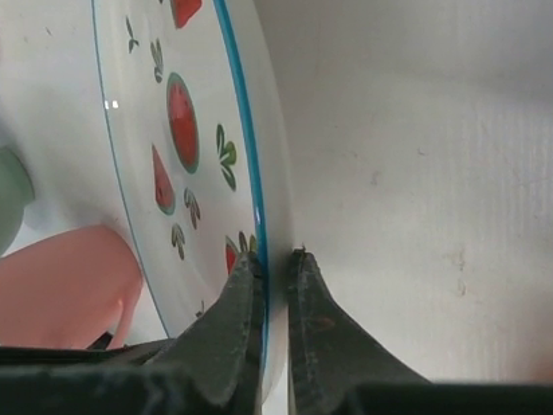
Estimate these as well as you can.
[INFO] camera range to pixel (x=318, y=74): 213 mm.
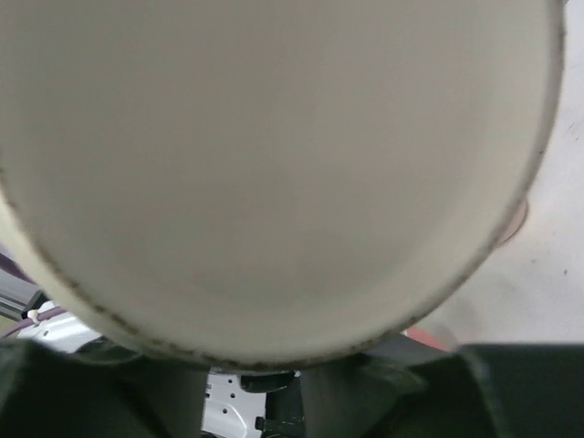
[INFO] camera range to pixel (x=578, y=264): 389 mm.
